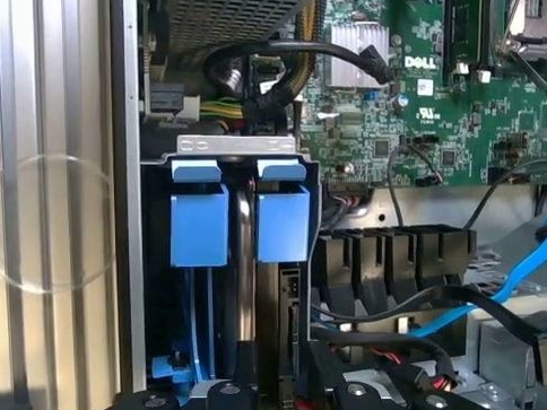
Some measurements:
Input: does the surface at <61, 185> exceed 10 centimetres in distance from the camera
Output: Yes.
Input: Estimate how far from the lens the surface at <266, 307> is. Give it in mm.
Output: 177 millimetres.
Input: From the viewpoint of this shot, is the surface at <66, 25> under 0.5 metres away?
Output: Yes.
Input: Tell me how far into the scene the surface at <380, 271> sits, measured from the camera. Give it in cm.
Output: 25.6 centimetres.
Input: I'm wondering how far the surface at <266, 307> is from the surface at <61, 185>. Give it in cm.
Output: 18.9 centimetres.
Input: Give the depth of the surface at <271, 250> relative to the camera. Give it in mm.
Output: 168 millimetres.
